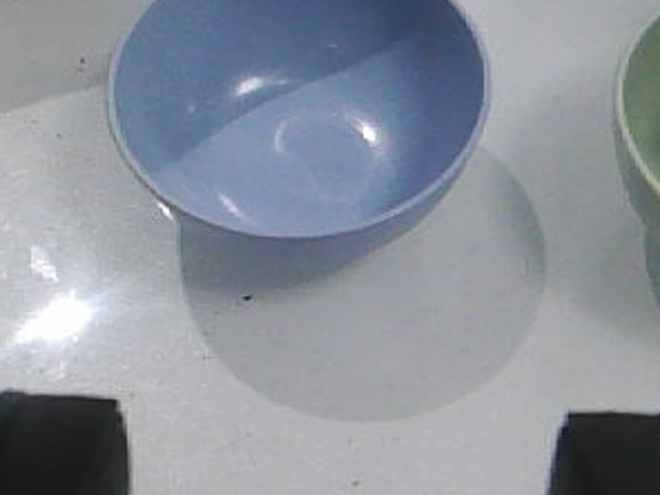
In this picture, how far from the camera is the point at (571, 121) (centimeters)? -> 43.6 centimeters
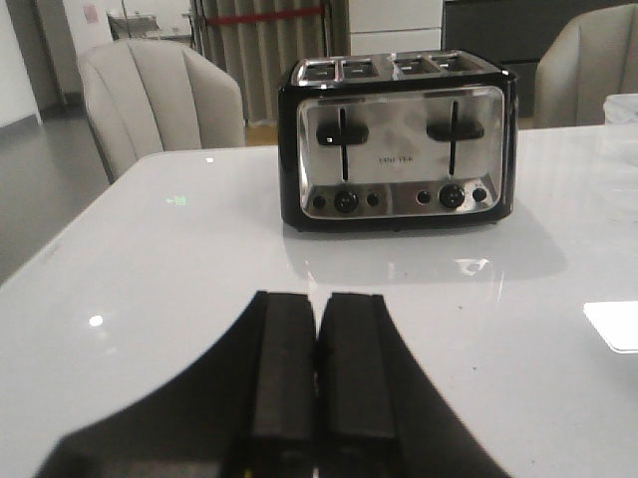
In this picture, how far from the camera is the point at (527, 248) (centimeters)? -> 51.7 centimeters
